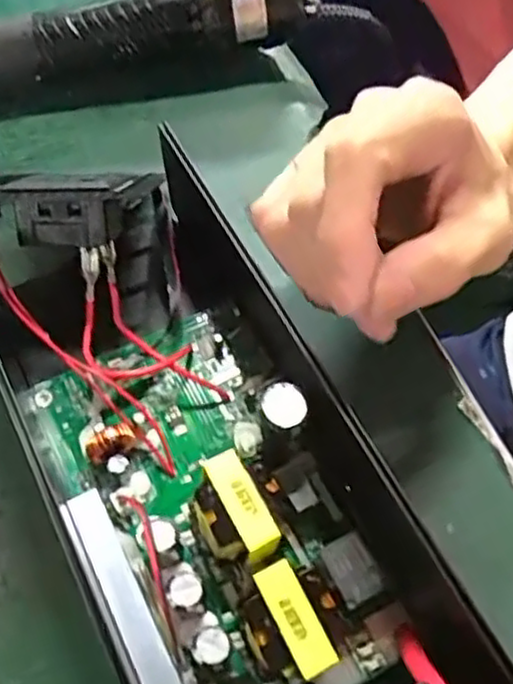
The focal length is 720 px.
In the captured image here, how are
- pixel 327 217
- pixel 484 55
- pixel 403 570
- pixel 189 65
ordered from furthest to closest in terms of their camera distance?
1. pixel 484 55
2. pixel 189 65
3. pixel 403 570
4. pixel 327 217

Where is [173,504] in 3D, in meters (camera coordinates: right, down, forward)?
(-0.031, 0.061, 0.268)

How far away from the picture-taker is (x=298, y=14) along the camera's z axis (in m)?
0.364

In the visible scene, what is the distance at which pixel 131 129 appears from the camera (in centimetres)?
36.3

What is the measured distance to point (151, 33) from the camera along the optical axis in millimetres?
354

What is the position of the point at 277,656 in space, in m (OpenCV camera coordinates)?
(0.006, 0.097, 0.222)

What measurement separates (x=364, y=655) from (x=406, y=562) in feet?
0.122

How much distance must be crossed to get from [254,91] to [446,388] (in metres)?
0.188

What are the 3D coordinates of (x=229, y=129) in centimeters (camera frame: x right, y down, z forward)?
(-1.4, -10.9, 36.6)

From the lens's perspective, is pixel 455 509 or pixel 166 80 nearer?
pixel 455 509

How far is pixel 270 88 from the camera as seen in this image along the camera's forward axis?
14.94 inches

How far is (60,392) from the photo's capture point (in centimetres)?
28.9

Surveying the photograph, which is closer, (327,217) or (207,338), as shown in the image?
(327,217)

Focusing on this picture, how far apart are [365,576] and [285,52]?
27.2cm

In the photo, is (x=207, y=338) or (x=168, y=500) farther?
(x=207, y=338)

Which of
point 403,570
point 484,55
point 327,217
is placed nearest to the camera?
point 327,217

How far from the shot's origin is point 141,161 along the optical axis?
350 mm

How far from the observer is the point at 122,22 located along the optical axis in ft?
1.153

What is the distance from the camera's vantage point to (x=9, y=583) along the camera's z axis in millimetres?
262

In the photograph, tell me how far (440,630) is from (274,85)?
27.4 cm

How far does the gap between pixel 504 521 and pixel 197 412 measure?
0.411 ft

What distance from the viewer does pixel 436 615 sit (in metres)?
0.256

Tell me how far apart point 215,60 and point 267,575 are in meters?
0.261
